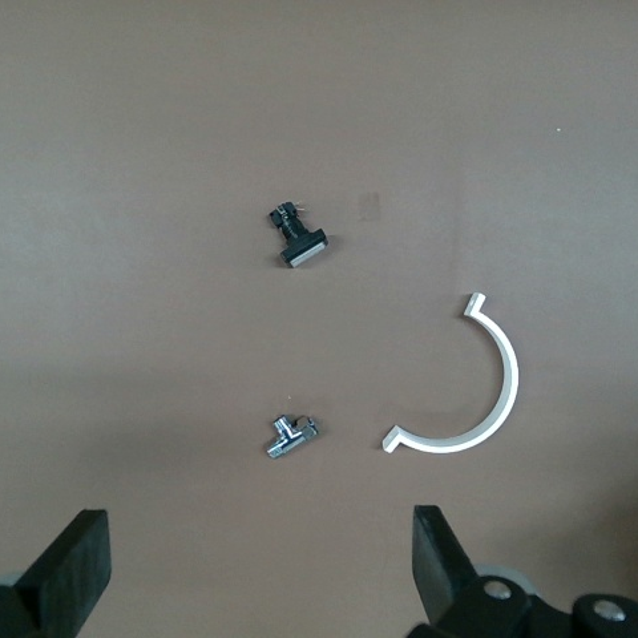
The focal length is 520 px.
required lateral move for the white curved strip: Right
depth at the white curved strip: 55cm
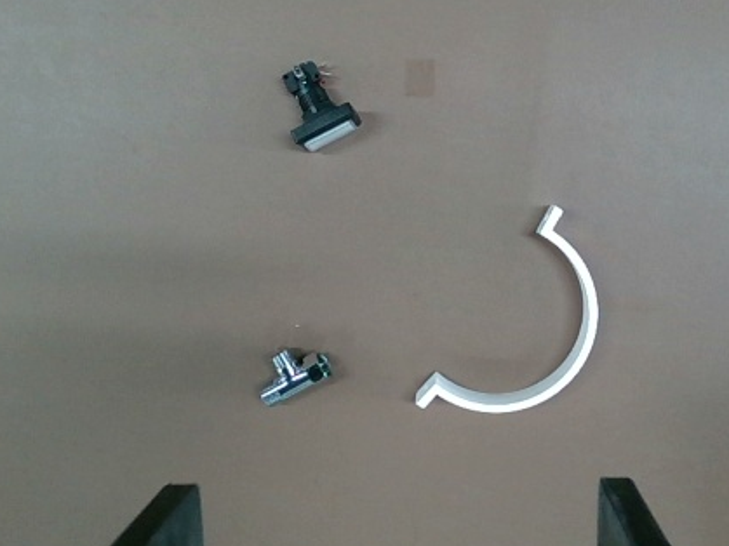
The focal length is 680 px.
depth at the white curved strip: 54cm
